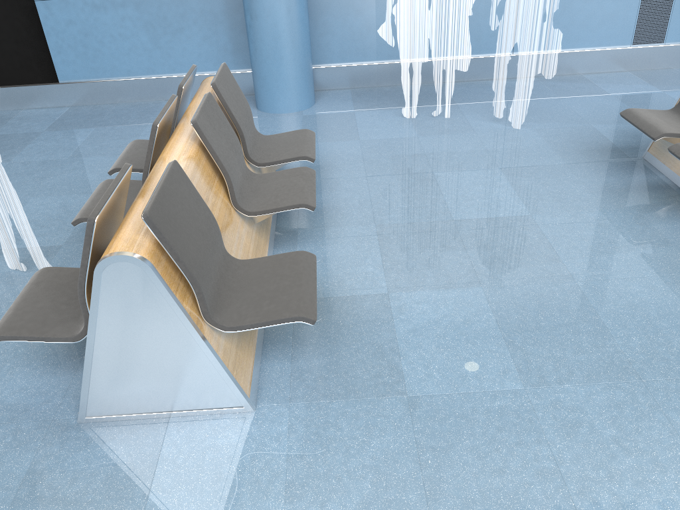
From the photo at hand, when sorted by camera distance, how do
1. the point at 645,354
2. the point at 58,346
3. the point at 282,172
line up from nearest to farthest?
the point at 645,354 < the point at 58,346 < the point at 282,172

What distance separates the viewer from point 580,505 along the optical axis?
199 centimetres

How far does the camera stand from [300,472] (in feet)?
7.10

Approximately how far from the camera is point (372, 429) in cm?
232

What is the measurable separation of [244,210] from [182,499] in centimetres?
150

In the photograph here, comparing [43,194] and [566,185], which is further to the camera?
[43,194]

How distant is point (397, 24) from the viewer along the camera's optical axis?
4.95 metres

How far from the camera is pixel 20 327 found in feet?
7.63

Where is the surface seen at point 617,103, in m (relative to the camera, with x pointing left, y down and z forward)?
(-2.54, -1.38, 5.40)

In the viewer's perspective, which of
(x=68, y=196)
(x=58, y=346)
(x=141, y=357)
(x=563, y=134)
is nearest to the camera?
(x=141, y=357)

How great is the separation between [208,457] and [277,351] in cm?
63

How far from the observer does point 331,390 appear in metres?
2.51

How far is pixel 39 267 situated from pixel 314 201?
1602 mm

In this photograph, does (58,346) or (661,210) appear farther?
(661,210)

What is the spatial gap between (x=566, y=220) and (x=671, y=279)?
2.43 ft

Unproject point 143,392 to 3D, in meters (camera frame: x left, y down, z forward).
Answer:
(0.79, 0.55, 2.35)

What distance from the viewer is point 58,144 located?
5.26m

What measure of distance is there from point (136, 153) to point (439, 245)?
6.72ft

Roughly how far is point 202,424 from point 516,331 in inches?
58.1

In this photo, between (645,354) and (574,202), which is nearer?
(645,354)

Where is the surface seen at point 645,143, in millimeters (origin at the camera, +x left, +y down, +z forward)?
(-2379, -865, 4581)

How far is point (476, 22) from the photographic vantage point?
5.97 meters

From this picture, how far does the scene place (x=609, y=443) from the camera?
2.20 meters
